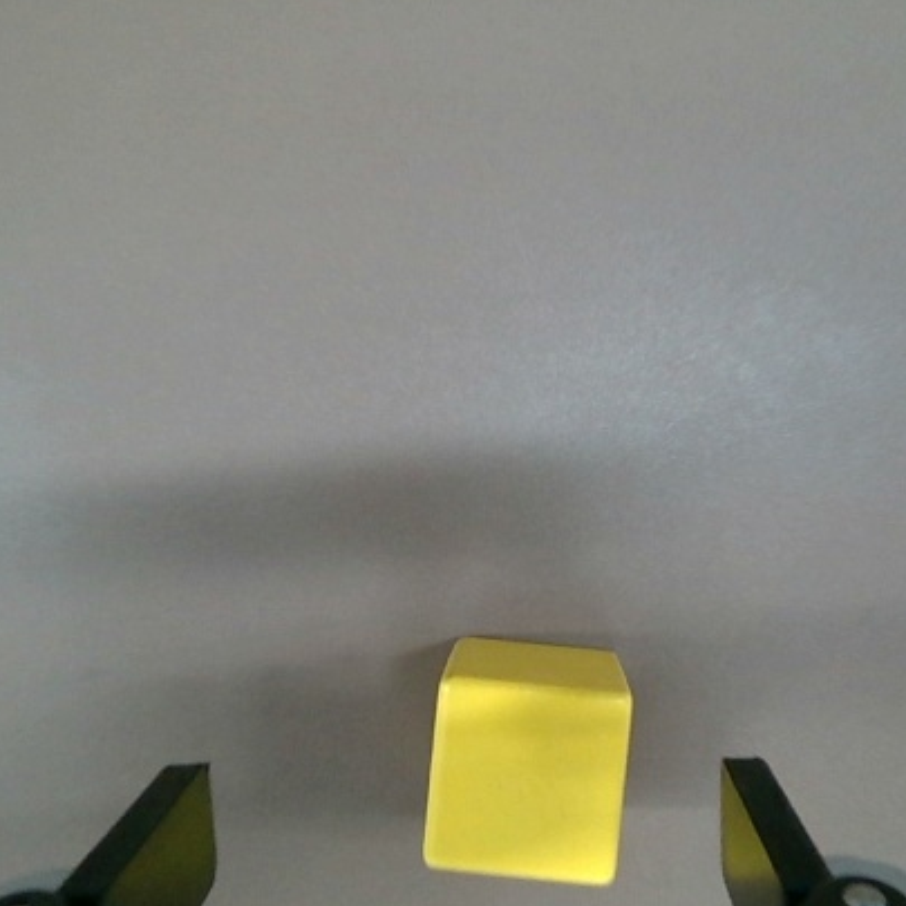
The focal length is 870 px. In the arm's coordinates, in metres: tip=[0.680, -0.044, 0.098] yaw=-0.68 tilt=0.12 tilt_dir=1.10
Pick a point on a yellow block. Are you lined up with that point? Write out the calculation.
Yellow block: at (531, 721)
Spot straight below the gripper: (486, 694)
Error right in the image ≈ 0.011 m
Error up in the image ≈ -0.008 m
Image right, in the arm's axes = (cos(yaw), sin(yaw)) = (cos(-0.68), sin(-0.68)) = (0.778, -0.629)
Image up, in the arm's axes = (-sin(yaw), cos(yaw)) = (0.629, 0.778)
Move = error right × image right + error up × image up = 0.011 × (0.778, -0.629) + (-0.008) × (0.629, 0.778) = (0.004, -0.013) m
New position = tip + move = (0.680, -0.044) + (0.004, -0.013) = (0.684, -0.057) m
Length of the move = √(0.004² + (-0.013)²) = 0.014 m
Lined up (within 0.02 m)? 0.014 < 0.02, so yes
